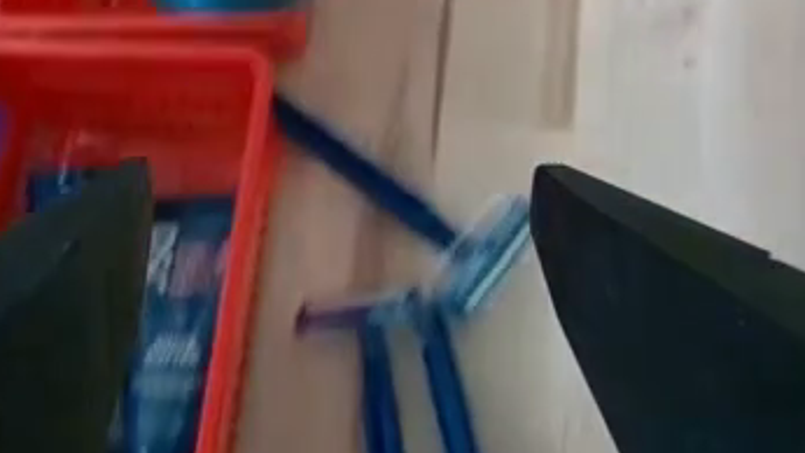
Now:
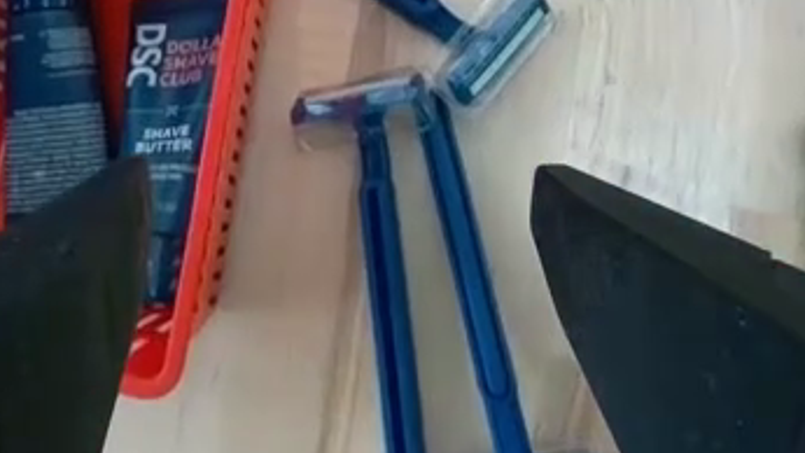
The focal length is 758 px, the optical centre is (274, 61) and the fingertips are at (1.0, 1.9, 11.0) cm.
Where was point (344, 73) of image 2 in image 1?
[346, 279]
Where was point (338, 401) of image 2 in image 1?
out of view
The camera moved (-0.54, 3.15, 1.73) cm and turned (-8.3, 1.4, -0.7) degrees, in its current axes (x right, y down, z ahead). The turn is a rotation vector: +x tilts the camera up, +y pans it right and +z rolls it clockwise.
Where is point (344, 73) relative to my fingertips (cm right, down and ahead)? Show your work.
Same point in image 1: (346, 279)
Lens distortion: small
Without the rotation = (346, 279) rotated by (8.3, -1.4, 0.7) degrees = (324, 165)
Shift in y = 165 - 73 = 92 px
Pixels from centre = 165 - 61 = 104 px
Depth = (focal length * move down - pixels from centre * move ahead) / shift = (758 * 3.15 - 104 * 1.73) / 92 = (2387.7 - 179.92) / 92 = 2207.78 / 92 = 24.0 cm
Right of the camera = (x - centre x) * depth / focal length = (344 - 274) * 24.0 / 758 = 2.2 cm
Down from the camera = (y - centre y) * depth / focal length = (73 - 61) * 24.0 / 758 = 0.4 cm
From the fingertips = (right, down, depth) - fingertips = (2.2, 0.4, 24.0) - (1.0, 1.9, 11.0) = (1.2, -1.5, 13.0) cm
Would closing now pinch that exact spot? no
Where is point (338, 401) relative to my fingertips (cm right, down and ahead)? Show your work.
Same point in image 1: out of view, so can't triangulate
Depth by eye ≈ 21.6 cm
Right of the camera = (x - centre x) * depth / focal length = (338 - 274) * 21.6 / 758 = 1.8 cm
Down from the camera = (y - centre y) * depth / focal length = (401 - 61) * 21.6 / 758 = 9.7 cm
From the fingertips = (right, down, depth) - fingertips = (1.8, 9.7, 21.6) - (1.0, 1.9, 11.0) = (0.8, 7.8, 10.6) cm
Would closing now pinch that exact spot? no
